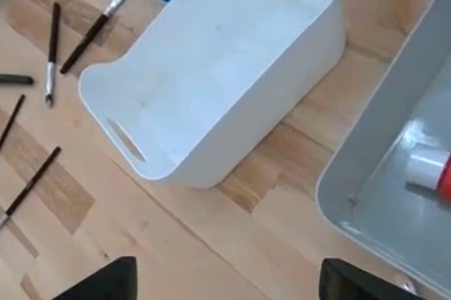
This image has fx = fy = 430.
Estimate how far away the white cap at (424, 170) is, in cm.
27.9
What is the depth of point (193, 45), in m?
0.42
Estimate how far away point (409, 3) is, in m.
0.33
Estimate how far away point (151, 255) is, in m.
0.40
